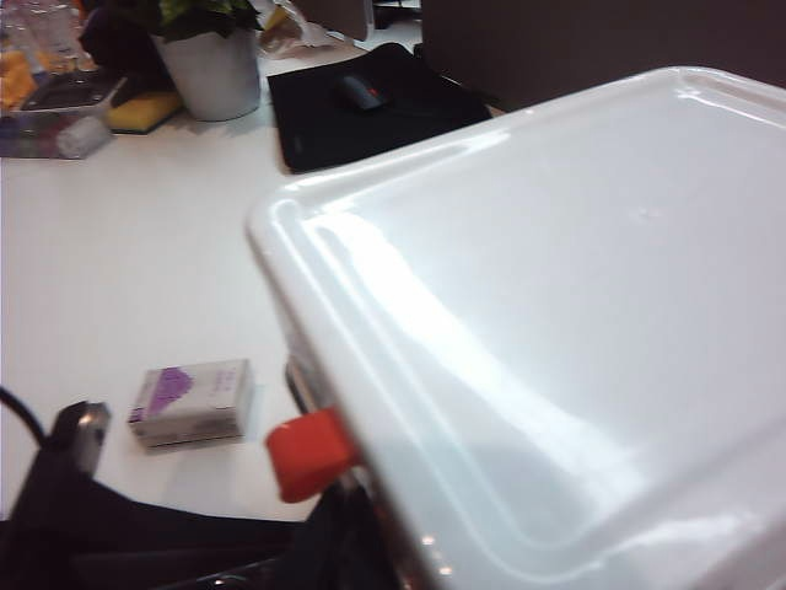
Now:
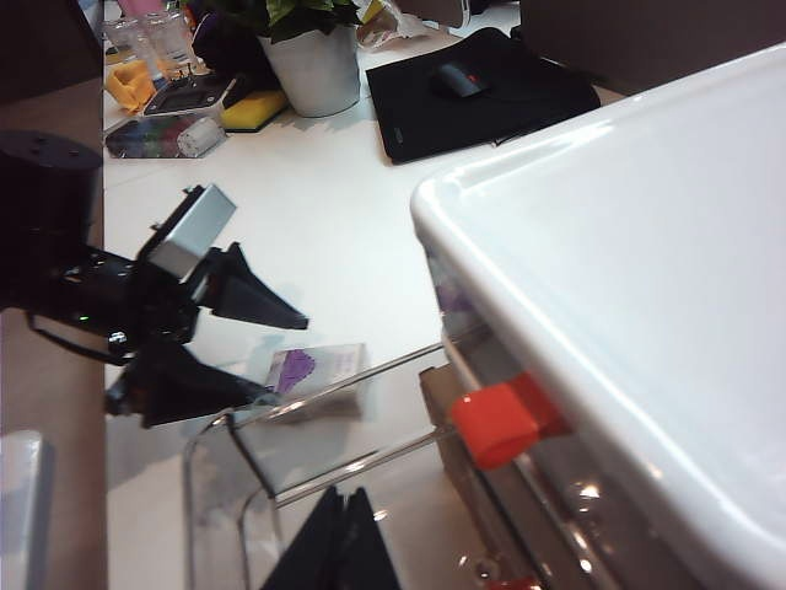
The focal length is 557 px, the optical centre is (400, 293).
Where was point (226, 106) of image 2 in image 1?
[114, 105]
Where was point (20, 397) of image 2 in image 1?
out of view
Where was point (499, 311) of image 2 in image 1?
[315, 339]
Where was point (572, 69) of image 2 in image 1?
[470, 89]
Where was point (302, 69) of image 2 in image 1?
[197, 71]
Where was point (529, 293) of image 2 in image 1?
[347, 319]
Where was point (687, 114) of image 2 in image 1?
[528, 139]
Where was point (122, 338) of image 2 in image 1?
out of view
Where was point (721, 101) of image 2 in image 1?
[561, 127]
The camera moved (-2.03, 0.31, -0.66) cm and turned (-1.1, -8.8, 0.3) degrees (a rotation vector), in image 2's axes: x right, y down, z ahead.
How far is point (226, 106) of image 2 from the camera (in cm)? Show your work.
In image 1: (114, 105)
Lens distortion: small
With the camera's turn undone = (114, 105) rotated by (1.1, 8.8, -0.3) degrees = (213, 106)
Shift in x = 213 - 226 = -13 px
Pixels from centre = 213 - 400 = -187 px
Depth = (focal length * move right - pixels from centre * move ahead) / shift = (557 * (-2.03) - (-187) * (-0.66)) / (-13) = (-1130.71 - 123.42) / (-13) = -1254.13 / (-13) = 96.5 cm
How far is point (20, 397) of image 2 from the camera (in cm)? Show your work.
In image 1: out of view, so can't triangulate
Estimated depth: about 170.3 cm
